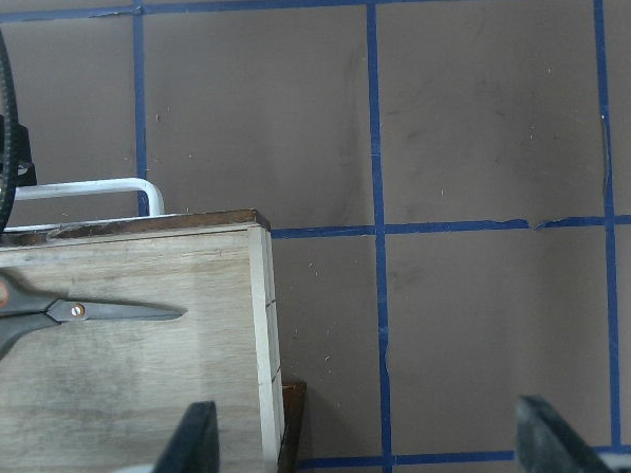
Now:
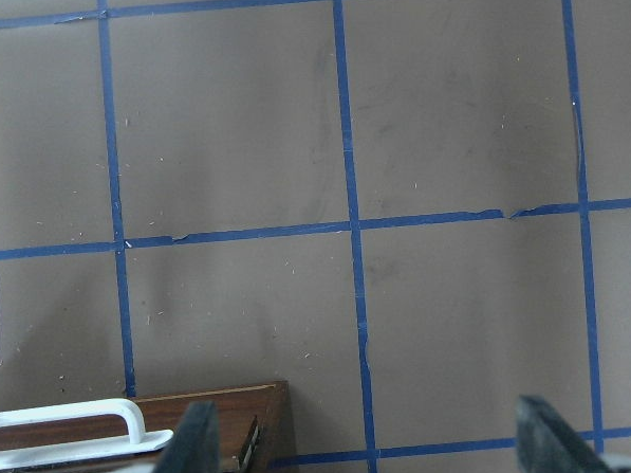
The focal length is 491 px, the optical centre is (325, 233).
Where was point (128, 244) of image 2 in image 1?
hidden
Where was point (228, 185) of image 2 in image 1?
[255, 185]
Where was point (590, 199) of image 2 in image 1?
[616, 213]
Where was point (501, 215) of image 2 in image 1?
[527, 225]
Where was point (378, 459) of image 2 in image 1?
[394, 466]
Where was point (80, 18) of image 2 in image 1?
[115, 13]
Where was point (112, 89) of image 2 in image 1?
[143, 84]
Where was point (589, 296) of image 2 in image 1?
[611, 310]
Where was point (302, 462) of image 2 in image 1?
[319, 466]
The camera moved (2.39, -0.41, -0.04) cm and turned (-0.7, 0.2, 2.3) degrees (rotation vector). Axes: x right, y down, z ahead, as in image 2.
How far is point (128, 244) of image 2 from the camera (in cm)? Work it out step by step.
Match in image 1: hidden, so can't triangulate
Depth ≈ 50.7 cm
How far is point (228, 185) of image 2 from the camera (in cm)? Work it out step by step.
Match in image 1: (255, 185)
Lens distortion: small
Without the rotation = (255, 185) rotated by (0.7, -0.2, -2.3) degrees = (251, 182)
Parallax in x = 251 - 228 = 23 px
Pixels from centre = 251 - 325 = -74 px
Depth = (focal length * move right - pixels from centre * move ahead) / parallax = (491 * 2.39 - (-74) * (-0.04)) / 23 = (1173.49 - 2.96) / 23 = 1170.53 / 23 = 50.9 cm
